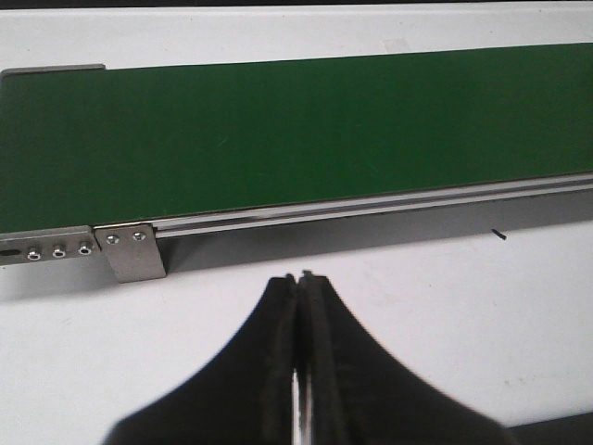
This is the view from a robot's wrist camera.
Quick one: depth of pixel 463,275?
around 36cm
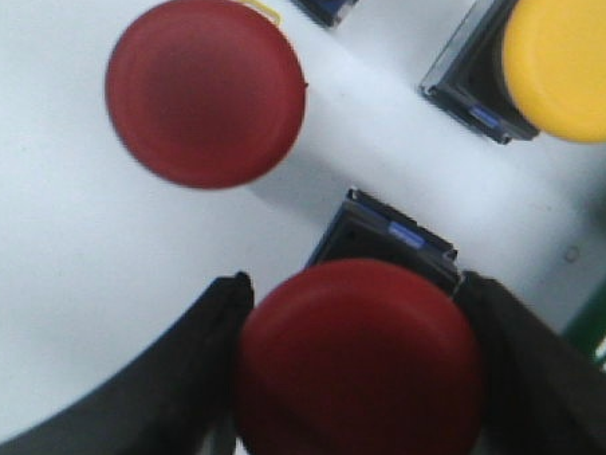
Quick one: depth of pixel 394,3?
around 20cm
